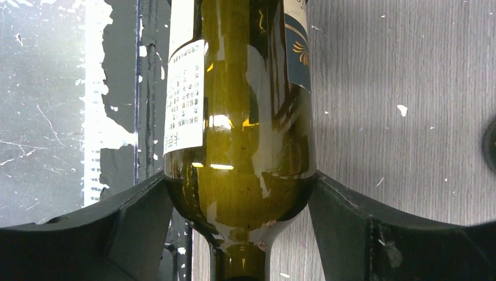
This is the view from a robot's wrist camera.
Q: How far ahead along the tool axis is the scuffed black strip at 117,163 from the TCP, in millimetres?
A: 79 millimetres
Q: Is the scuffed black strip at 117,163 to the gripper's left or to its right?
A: Left
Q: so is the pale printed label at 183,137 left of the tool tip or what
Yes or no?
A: Yes
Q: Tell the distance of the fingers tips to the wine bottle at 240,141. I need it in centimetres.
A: 6 centimetres
